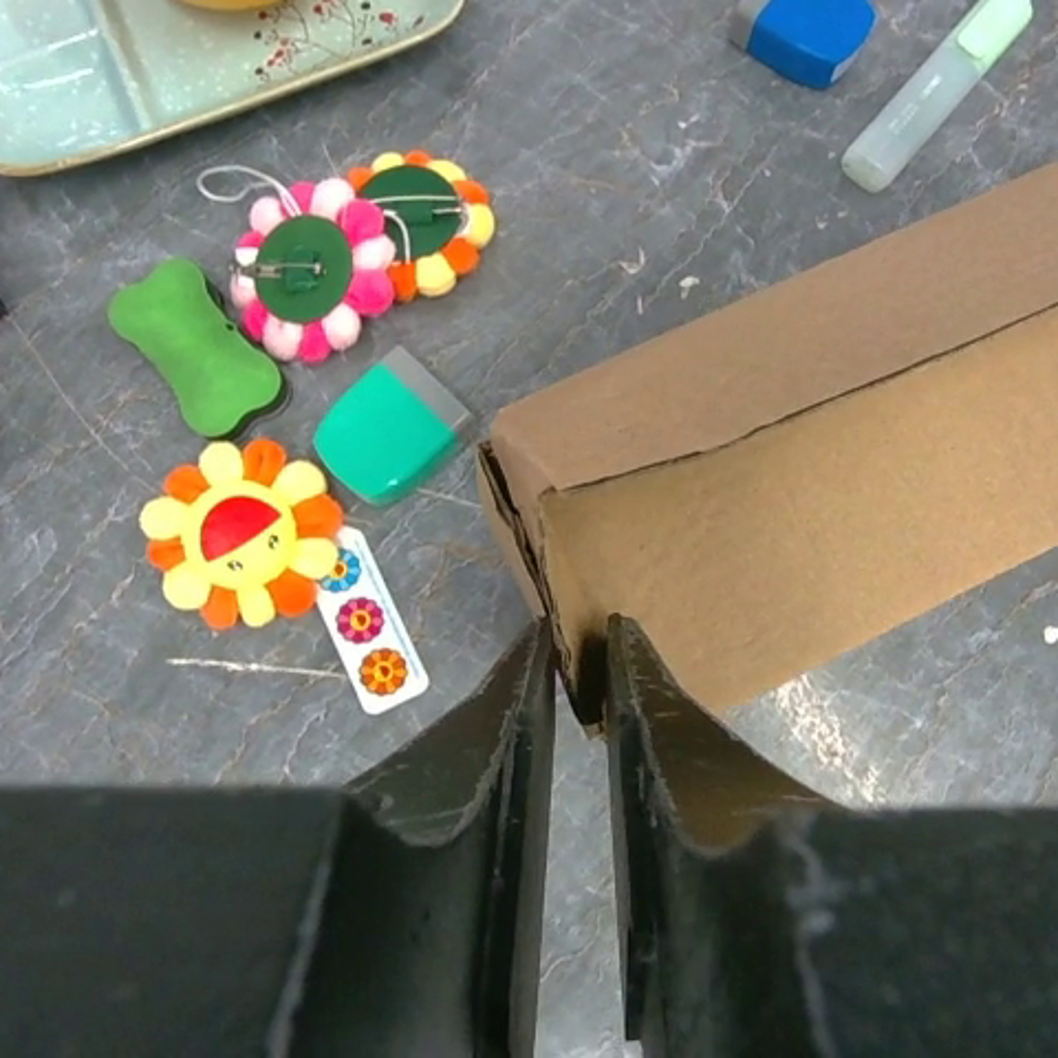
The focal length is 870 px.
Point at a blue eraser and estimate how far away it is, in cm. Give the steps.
Location: (805, 42)
Edges: (737, 44), (860, 44)
Apparent size = 860 - 737 = 123 px
Actual size: about 5.3 cm
Distance = focal length * actual size / apparent size = 870 * 5.3 / 123 = 37.5 cm
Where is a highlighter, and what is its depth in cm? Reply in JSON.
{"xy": [898, 133], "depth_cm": 36.4}
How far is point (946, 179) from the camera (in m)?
0.376
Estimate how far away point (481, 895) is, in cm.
6.0
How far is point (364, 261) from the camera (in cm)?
33.2
